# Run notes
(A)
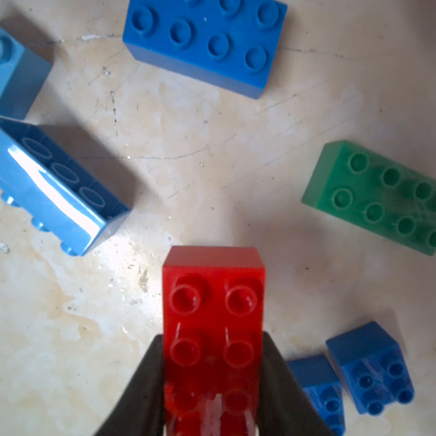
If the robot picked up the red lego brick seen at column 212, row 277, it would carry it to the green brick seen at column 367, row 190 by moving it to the right in the frame.
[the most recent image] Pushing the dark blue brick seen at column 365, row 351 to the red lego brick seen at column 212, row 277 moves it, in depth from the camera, closer
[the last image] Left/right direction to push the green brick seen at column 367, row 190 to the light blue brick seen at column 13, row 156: left.
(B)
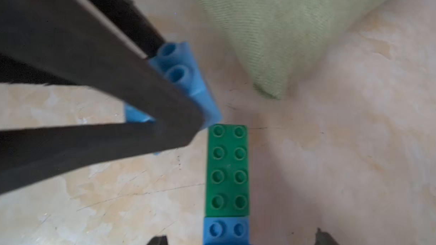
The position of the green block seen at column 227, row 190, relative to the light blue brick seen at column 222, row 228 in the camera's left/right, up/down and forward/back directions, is 0 centimetres right, 2 centimetres up and 1 centimetre forward.
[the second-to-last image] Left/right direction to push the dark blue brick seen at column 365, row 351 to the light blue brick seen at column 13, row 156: left.
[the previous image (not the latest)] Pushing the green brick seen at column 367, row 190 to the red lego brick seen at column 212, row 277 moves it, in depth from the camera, closer
